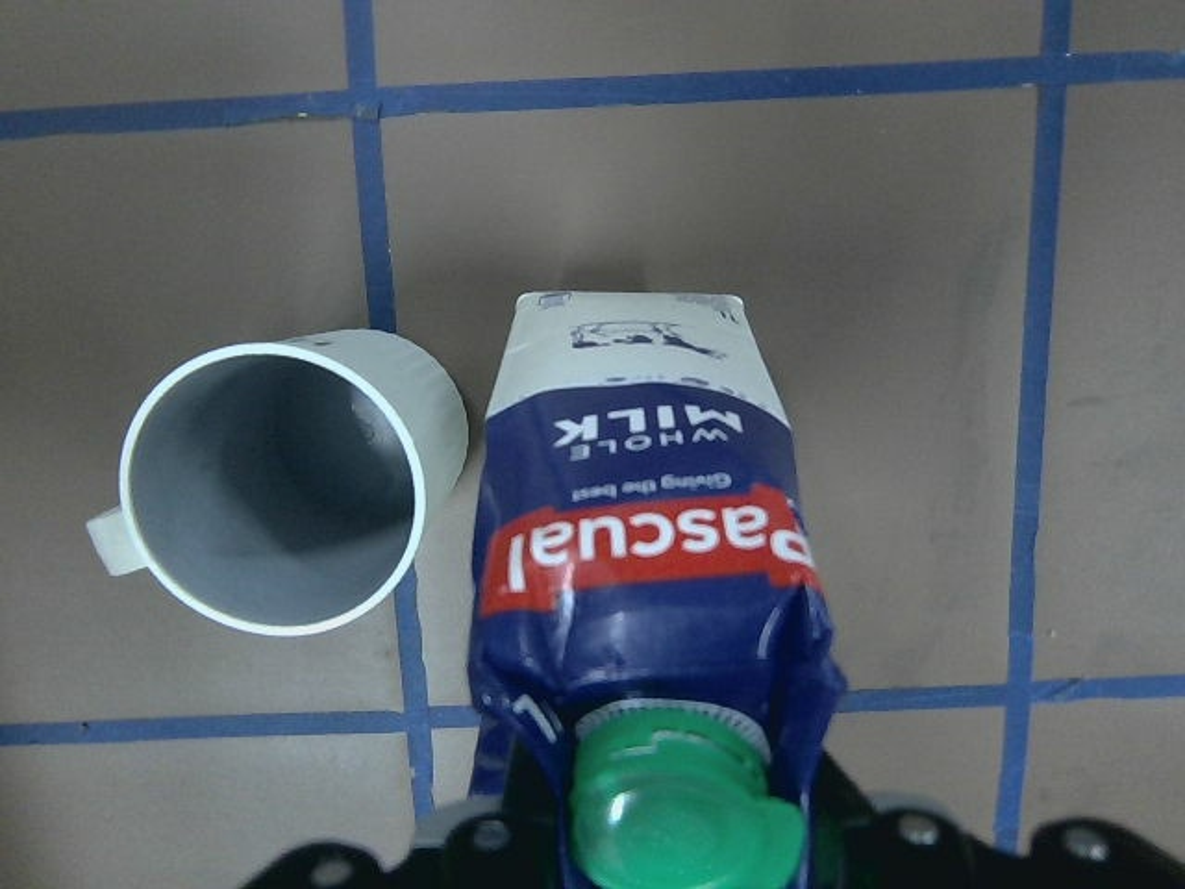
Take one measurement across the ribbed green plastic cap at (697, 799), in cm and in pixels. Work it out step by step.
Real span: about 3.0 cm
Edge pixels: (571, 799), (778, 799)
Span in the image = 778 - 571 = 207 px
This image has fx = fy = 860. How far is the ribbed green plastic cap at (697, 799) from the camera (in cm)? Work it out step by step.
Depth = focal length * real span / span in the image = 860 * 3.0 / 207 = 12.5 cm
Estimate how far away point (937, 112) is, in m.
0.304
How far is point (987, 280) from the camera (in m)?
0.316
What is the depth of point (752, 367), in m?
0.192
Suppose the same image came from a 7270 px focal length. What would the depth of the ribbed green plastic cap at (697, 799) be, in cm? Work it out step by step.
Depth = focal length * real span / span in the image = 7270 * 3.0 / 207 = 105.4 cm
